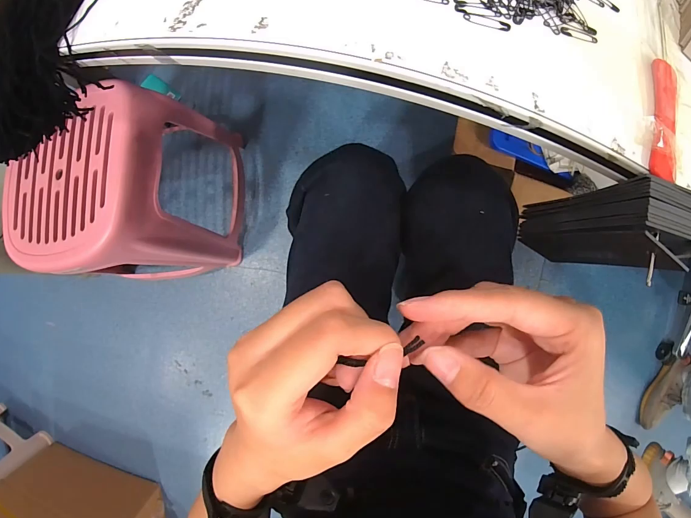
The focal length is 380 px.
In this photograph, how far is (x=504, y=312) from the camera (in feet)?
0.455

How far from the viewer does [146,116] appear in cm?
45.9

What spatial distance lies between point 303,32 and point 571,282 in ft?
3.135

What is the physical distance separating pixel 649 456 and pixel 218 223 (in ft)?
4.033

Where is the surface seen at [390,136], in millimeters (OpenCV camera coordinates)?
(101, -294, 867)

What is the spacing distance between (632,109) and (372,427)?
169 millimetres

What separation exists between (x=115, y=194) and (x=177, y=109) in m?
0.211

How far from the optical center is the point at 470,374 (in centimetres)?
13.8

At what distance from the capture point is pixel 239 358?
14.2 centimetres

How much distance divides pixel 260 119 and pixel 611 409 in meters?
1.295

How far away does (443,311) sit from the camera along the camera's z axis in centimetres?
14.2

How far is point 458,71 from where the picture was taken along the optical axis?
0.394ft

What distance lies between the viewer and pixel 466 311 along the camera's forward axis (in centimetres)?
14.0

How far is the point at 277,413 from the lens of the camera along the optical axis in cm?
12.9

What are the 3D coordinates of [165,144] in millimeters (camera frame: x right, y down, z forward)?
(-463, -296, 854)

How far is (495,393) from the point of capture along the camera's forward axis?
13.3 centimetres

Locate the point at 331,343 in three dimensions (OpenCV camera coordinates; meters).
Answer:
(-0.005, 0.029, 0.129)
